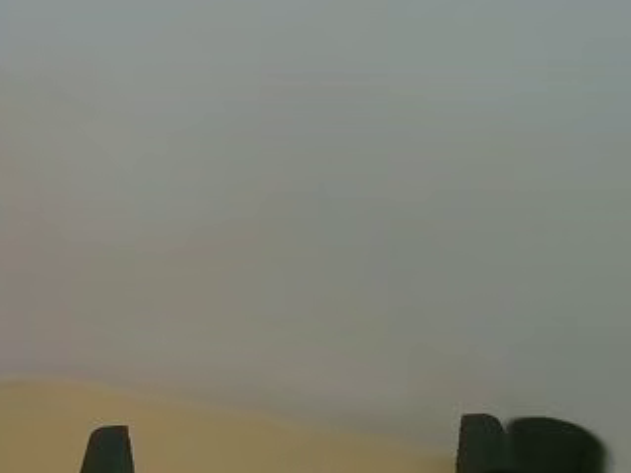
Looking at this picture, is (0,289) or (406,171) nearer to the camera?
(406,171)

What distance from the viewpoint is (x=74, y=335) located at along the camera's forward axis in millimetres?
404

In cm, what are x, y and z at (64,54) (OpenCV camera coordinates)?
(-10.9, -7.9, 33.4)

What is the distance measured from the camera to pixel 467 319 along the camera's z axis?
365mm

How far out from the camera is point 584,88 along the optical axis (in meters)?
0.313

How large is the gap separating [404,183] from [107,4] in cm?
14.4

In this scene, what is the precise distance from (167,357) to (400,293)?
126 millimetres

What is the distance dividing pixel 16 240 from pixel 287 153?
153 mm

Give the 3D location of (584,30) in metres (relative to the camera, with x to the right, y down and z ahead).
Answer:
(0.101, -0.077, 0.304)

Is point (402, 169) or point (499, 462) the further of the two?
point (402, 169)

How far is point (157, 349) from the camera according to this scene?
395 millimetres

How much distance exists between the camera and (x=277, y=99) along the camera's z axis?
326 millimetres

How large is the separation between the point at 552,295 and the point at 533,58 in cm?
10.8

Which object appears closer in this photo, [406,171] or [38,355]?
[406,171]

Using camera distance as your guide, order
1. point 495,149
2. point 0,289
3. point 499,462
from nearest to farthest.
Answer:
1. point 499,462
2. point 495,149
3. point 0,289

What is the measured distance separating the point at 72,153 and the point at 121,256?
0.055 meters

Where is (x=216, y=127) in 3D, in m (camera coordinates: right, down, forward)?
(-0.043, -0.046, 0.334)

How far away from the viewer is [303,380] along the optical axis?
388mm

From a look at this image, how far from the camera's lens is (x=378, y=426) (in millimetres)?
397

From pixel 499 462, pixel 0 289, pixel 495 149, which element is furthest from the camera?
pixel 0 289

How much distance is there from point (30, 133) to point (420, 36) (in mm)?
182

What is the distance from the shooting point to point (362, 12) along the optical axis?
0.310 meters

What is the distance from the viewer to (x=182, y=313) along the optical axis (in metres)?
0.382
